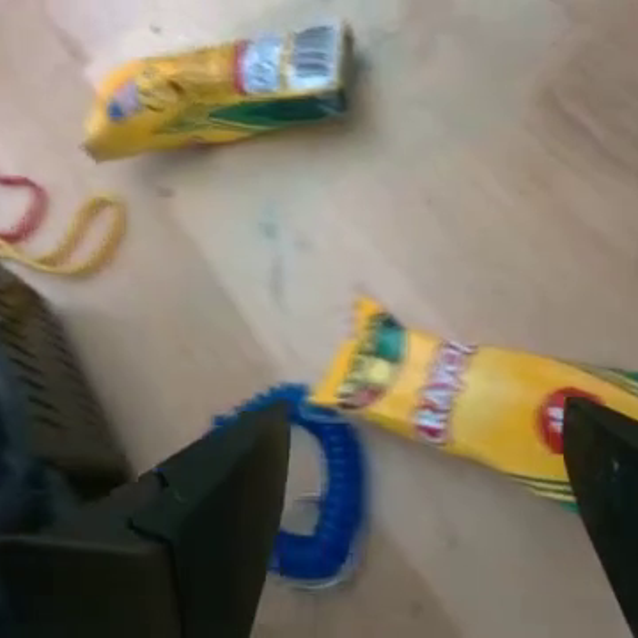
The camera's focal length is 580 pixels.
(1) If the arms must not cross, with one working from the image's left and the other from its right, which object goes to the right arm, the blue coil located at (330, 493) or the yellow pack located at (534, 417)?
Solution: the yellow pack
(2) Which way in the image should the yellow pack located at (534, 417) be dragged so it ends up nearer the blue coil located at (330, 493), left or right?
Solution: left
